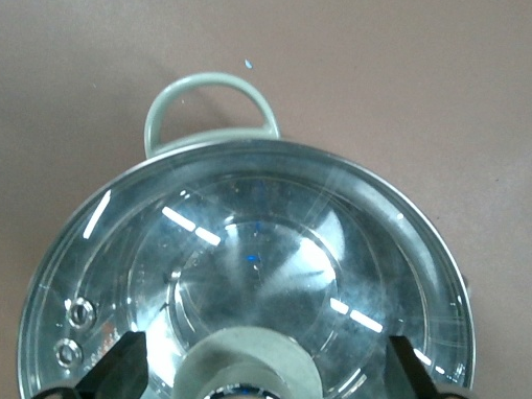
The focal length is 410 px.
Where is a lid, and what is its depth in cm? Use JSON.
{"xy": [272, 235], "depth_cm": 30.7}
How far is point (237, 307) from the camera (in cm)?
31.6
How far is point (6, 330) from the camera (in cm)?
33.7
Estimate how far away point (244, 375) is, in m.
0.18
